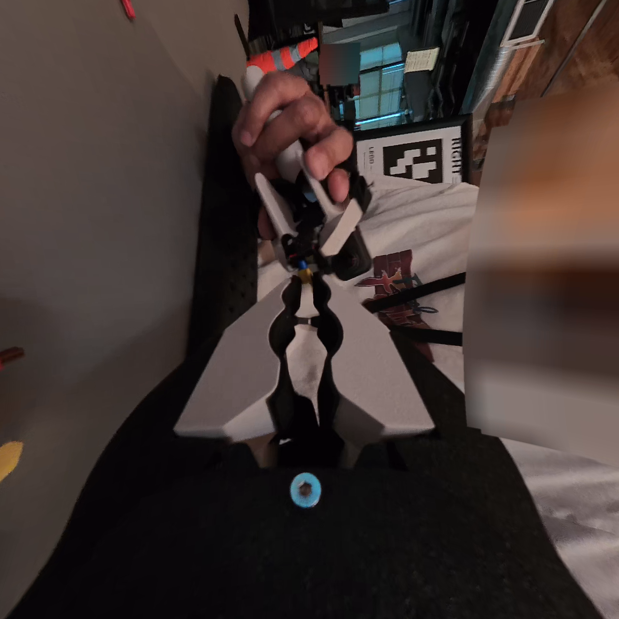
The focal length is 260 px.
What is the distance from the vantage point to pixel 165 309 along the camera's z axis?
186 mm

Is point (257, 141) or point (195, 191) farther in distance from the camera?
point (195, 191)

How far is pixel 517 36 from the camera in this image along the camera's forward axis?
2.796 meters

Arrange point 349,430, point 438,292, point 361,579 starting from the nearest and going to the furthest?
point 361,579 < point 349,430 < point 438,292

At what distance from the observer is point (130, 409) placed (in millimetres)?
152

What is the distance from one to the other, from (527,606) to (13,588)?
167 millimetres

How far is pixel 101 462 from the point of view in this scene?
5.8 cm

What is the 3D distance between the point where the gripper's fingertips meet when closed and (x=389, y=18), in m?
7.216

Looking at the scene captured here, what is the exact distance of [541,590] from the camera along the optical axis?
0.128 feet

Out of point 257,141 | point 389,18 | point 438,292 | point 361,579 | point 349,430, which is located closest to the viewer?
point 361,579

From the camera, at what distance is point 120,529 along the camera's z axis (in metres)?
0.045

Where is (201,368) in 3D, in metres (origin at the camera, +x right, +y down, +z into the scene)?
(-0.034, 0.018, 0.081)

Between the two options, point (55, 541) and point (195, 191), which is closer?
point (55, 541)

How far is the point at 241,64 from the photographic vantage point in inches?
14.74

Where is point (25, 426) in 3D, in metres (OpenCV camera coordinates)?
(-0.115, 0.047, 0.105)

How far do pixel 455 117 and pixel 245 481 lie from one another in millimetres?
888

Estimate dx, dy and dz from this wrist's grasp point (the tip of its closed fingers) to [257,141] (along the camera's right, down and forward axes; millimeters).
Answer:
(-39, -111, 40)

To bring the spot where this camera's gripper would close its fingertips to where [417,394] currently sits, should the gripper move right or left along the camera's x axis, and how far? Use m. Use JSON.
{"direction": "right", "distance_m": 0.030}

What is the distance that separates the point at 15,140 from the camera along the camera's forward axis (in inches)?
4.33

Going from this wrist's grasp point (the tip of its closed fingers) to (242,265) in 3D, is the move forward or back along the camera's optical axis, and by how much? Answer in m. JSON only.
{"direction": "forward", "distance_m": 0.119}

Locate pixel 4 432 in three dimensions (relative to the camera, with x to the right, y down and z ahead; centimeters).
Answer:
(-11.7, 4.7, 9.9)

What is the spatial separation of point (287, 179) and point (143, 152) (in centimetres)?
10.1

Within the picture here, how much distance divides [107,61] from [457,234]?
357 millimetres

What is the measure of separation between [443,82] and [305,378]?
6.357 m

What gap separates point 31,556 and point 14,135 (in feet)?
0.569

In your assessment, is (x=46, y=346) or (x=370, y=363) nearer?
(x=370, y=363)

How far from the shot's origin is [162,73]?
0.206m
